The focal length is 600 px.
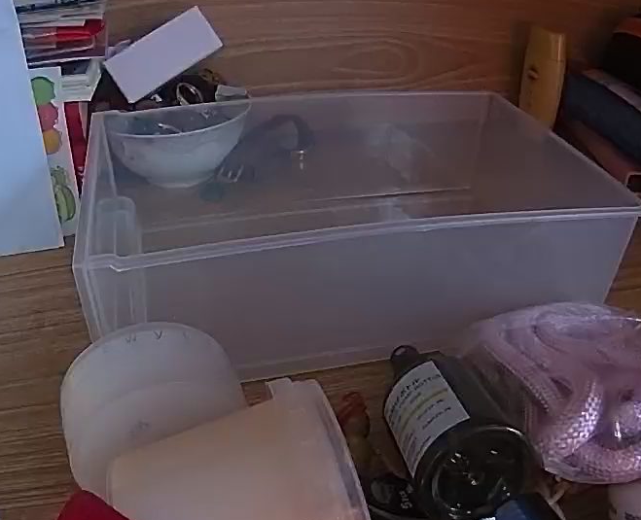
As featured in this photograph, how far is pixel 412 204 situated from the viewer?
0.395 metres

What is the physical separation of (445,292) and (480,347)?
2.8cm

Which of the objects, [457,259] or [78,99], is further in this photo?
[78,99]

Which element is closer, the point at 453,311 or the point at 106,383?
the point at 106,383

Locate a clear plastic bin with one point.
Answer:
(343, 275)

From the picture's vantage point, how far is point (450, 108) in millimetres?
379

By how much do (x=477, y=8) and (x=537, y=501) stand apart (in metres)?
0.476

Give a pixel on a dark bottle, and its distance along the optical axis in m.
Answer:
(450, 431), 0.179 m

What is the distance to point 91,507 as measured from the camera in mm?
138

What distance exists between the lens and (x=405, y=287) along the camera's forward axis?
0.806ft

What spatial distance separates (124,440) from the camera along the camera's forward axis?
0.166 metres

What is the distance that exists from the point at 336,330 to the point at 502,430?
0.093m

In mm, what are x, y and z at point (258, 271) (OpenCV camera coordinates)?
(-23, 4, 219)

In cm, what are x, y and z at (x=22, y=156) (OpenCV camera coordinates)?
(-16.8, -6.4, 30.9)

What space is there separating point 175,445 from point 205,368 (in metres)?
0.030

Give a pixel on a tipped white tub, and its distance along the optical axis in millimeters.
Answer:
(246, 489), 145 millimeters

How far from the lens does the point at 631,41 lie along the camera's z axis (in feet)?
1.510

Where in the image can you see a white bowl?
(178, 144)

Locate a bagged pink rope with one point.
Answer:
[596, 392]

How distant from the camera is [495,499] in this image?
182 millimetres

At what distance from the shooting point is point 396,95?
364mm
